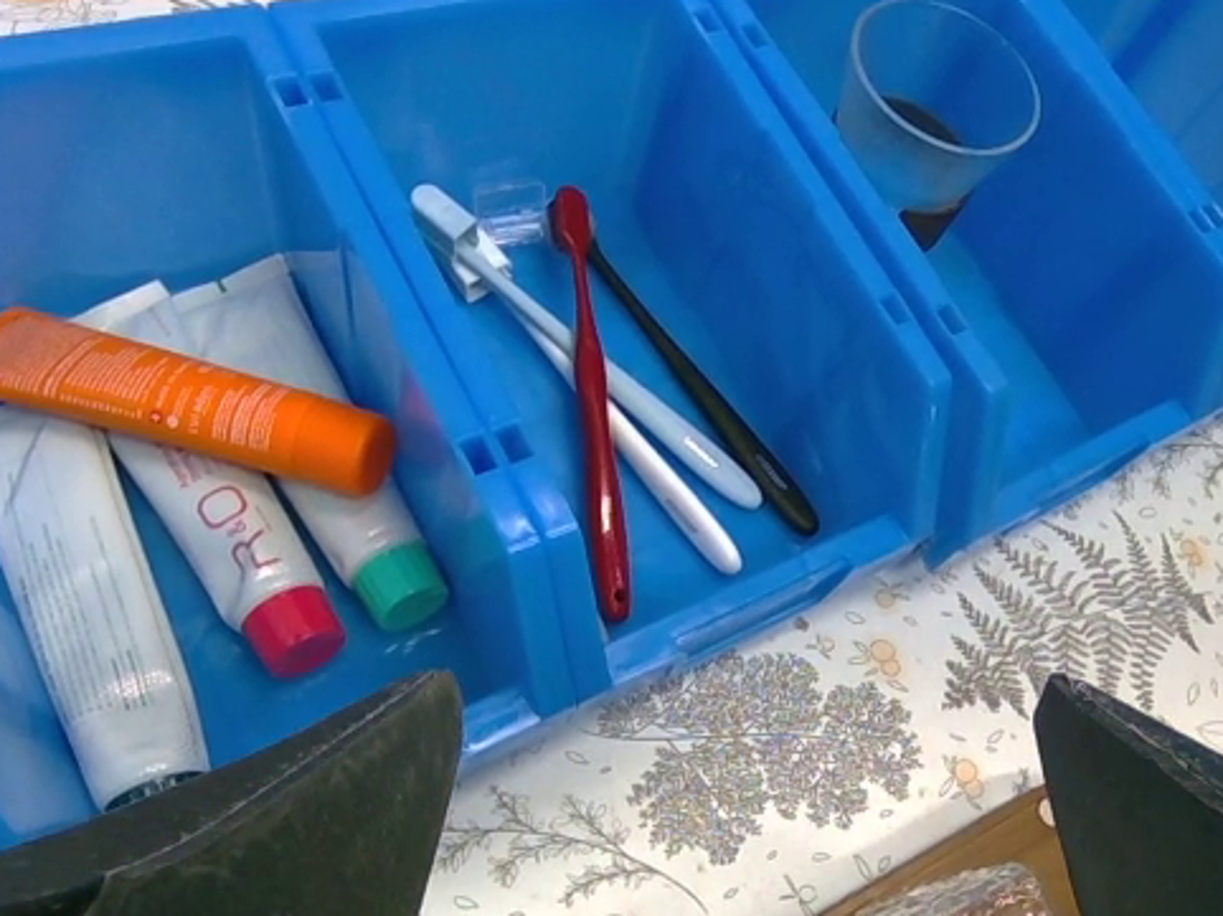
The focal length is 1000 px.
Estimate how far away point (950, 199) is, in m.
0.420
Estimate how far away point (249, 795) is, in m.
0.094
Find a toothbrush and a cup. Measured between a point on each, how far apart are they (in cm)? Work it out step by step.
Toothbrush: at (572, 227), depth ≈ 41.1 cm
Cup: at (940, 95), depth ≈ 47.7 cm
Gap across the image ≈ 18.6 cm
Depth gap = 47.7 - 41.1 = 6.6 cm
Distance = √(gap across the image² + depth gap²) = √(18.6² + 6.6²) = 19.7 cm
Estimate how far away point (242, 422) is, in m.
0.318
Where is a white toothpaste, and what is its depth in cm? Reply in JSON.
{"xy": [44, 475], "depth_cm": 32.6}
